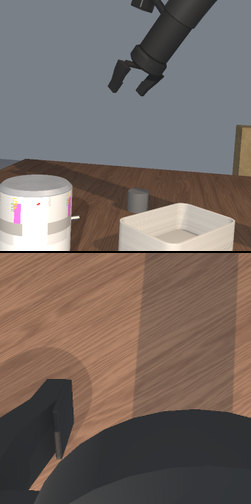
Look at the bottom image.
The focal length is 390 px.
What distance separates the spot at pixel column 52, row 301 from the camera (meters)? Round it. 0.40
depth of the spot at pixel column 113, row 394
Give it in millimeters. 368
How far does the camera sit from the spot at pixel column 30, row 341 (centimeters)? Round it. 39
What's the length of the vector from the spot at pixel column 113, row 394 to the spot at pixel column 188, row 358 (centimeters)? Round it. 8
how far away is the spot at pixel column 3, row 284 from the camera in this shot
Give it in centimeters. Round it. 41
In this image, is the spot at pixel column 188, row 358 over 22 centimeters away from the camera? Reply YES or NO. YES
